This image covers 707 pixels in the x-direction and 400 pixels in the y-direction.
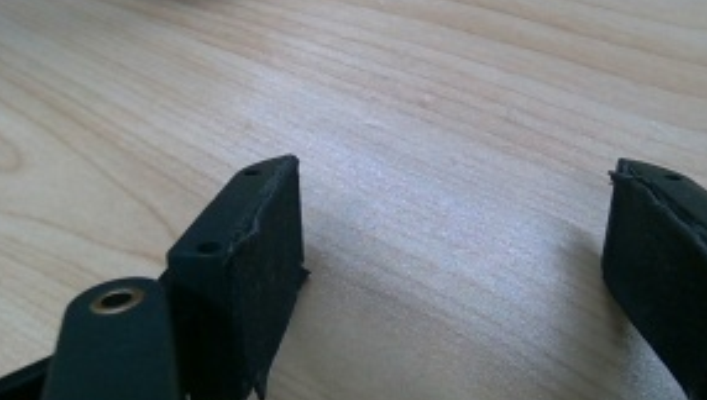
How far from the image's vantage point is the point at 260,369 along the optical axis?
0.244 feet

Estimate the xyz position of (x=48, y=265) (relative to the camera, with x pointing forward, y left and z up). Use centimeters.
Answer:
(11.3, 6.0, -1.3)

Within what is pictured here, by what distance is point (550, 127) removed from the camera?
0.12m

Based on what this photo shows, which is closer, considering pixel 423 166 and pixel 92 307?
pixel 92 307

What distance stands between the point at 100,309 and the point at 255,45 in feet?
0.28

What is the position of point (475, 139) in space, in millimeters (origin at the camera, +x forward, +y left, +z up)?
(117, -27, 14)

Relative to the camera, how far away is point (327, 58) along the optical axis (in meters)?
0.13

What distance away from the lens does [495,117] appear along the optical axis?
119 millimetres

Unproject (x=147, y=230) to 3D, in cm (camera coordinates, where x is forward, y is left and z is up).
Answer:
(11.5, 4.2, -0.6)

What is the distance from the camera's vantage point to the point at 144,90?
132 millimetres

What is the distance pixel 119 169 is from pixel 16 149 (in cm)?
2.5

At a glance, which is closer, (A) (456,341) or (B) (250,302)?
(B) (250,302)

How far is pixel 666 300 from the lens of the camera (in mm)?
71

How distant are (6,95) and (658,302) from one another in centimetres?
14.5

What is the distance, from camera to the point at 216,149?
12.3 cm

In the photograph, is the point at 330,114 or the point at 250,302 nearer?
the point at 250,302

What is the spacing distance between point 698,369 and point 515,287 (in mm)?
39

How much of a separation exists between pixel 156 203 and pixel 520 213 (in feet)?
0.25

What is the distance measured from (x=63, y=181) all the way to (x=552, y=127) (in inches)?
4.24

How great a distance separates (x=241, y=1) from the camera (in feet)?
0.47

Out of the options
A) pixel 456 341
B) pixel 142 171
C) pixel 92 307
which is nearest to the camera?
pixel 92 307

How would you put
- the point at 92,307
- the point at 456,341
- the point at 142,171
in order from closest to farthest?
1. the point at 92,307
2. the point at 456,341
3. the point at 142,171

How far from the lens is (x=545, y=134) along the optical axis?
0.12 metres
